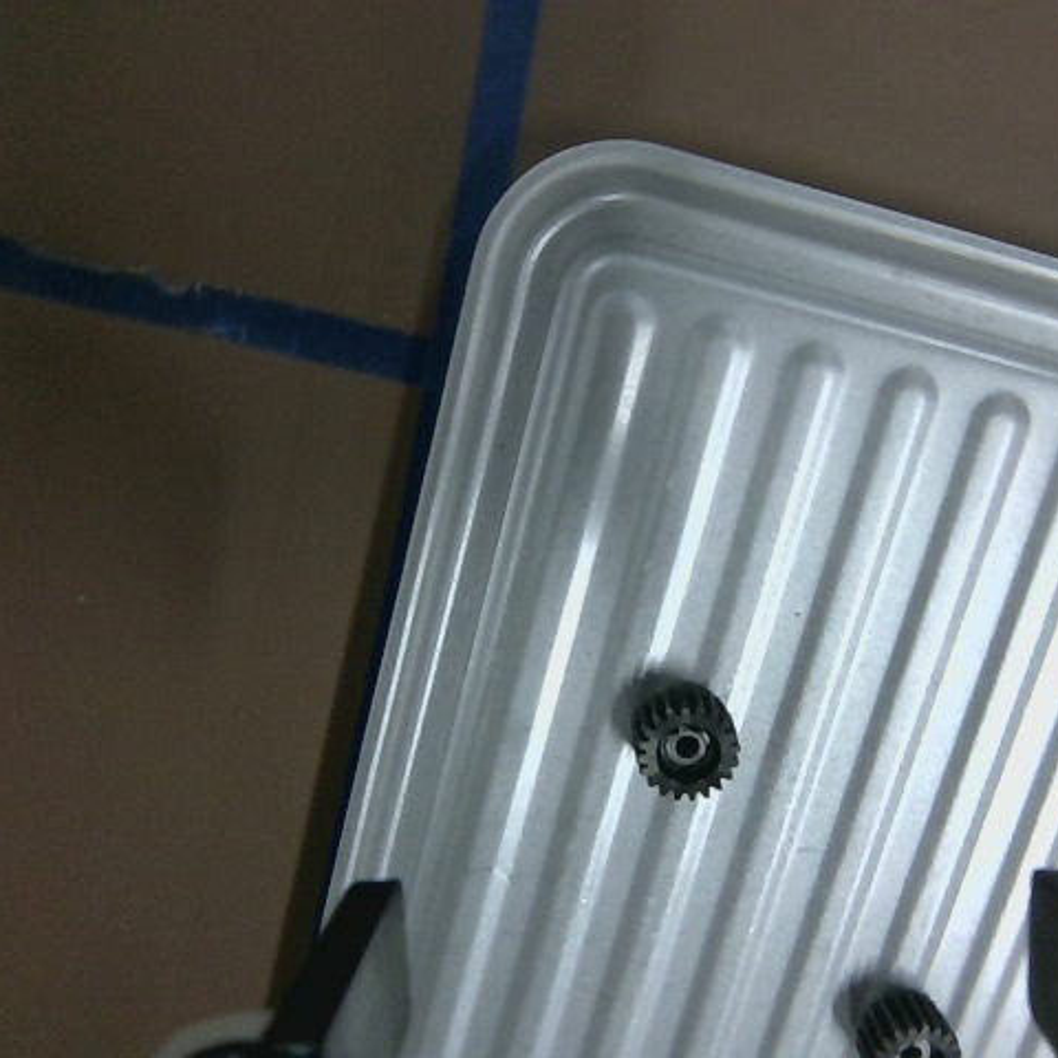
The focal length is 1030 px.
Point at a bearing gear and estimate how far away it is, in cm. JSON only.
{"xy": [686, 737], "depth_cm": 20.8}
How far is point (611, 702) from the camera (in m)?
0.21
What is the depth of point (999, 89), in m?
0.18
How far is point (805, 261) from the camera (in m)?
0.19
